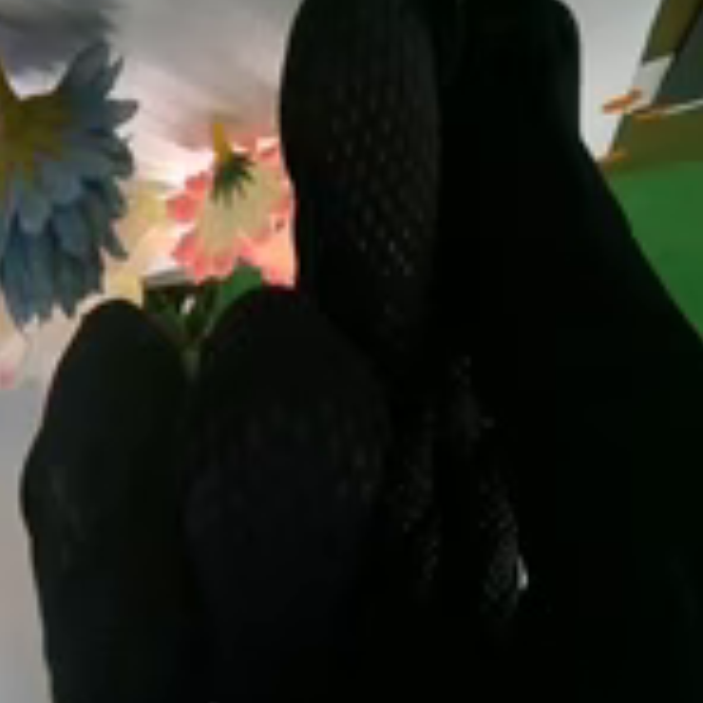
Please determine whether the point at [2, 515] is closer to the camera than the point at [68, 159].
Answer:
No
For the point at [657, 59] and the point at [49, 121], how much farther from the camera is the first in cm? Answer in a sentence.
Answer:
Depth difference is 6.8 cm.
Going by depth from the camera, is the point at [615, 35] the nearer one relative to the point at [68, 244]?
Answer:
No
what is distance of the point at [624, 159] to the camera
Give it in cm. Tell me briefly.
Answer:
About 27.6 cm.
